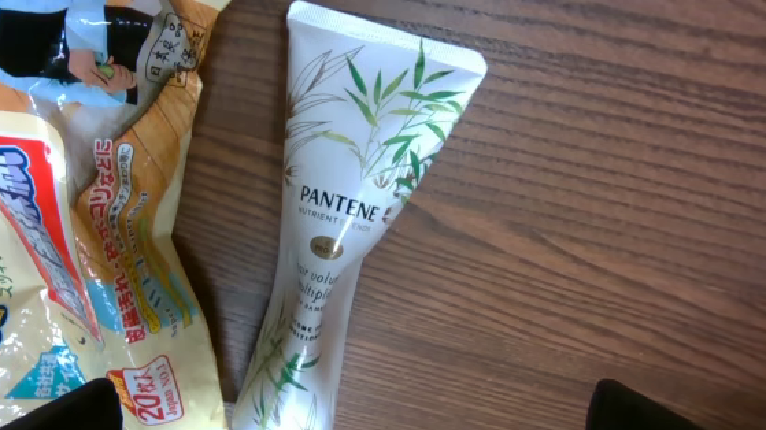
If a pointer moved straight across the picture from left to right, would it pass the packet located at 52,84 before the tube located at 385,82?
yes
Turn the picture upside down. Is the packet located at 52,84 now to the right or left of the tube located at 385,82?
right
